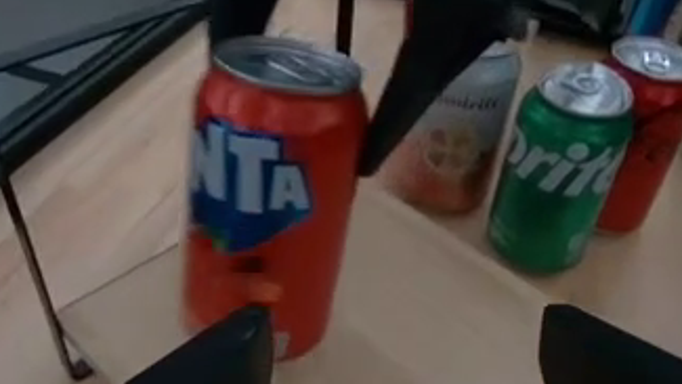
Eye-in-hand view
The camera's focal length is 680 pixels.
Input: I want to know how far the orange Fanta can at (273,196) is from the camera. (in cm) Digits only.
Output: 24.2
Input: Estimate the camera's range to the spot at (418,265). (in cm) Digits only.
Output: 38.3
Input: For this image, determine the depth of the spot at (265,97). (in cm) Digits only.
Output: 23.0
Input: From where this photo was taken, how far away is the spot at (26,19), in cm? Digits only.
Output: 257.2
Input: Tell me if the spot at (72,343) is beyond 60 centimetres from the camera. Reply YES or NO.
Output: NO.
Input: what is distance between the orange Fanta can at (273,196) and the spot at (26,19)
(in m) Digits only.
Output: 2.678
